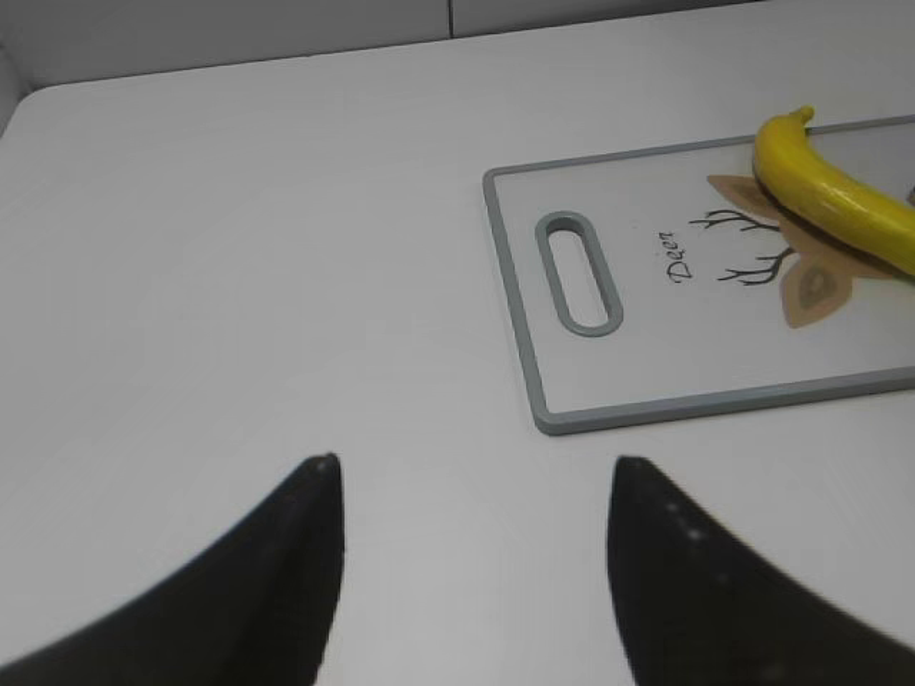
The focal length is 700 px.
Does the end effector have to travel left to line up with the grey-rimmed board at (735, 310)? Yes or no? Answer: no
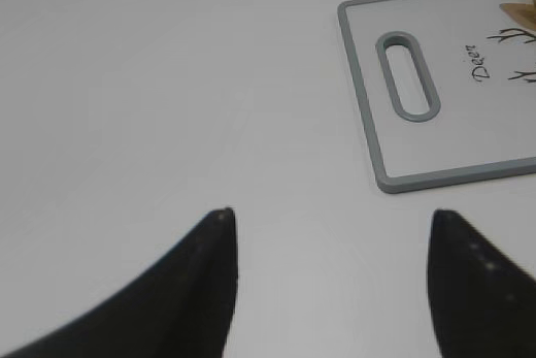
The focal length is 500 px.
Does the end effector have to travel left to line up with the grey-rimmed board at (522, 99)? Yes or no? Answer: no
